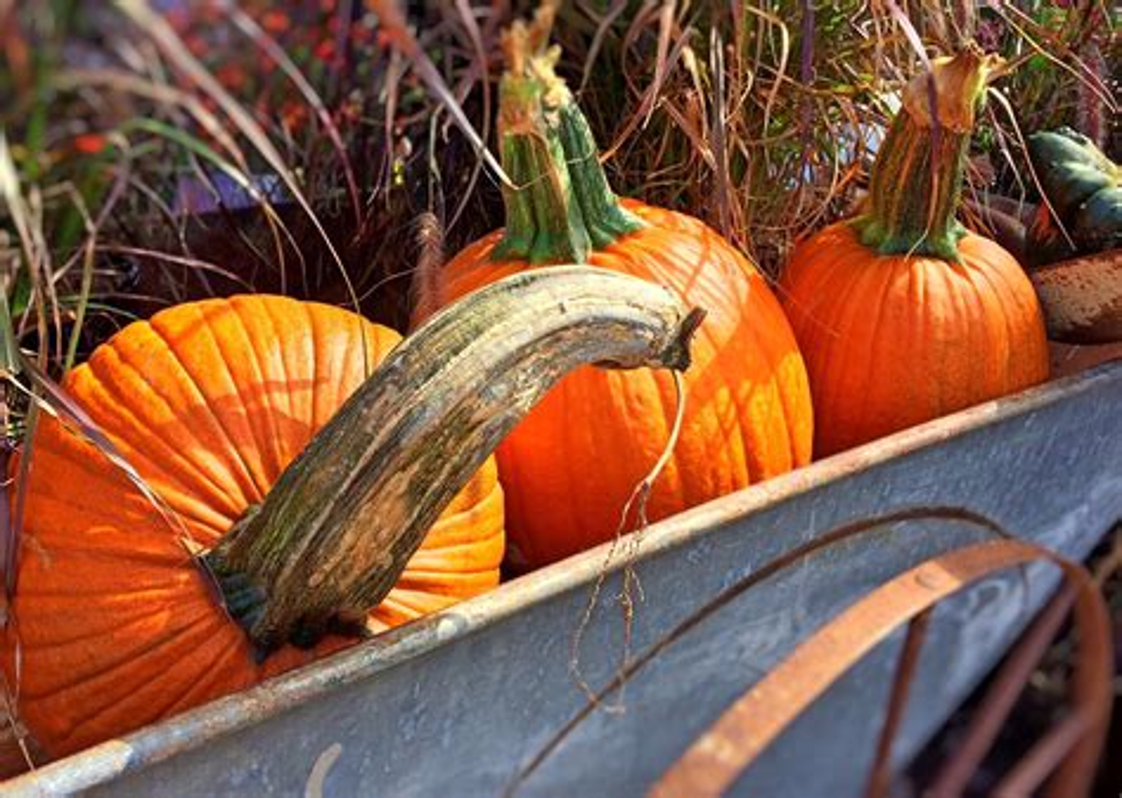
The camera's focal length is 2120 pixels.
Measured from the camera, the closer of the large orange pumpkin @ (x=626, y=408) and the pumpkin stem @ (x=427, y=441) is the pumpkin stem.
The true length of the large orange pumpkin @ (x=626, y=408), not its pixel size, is 0.32 m.
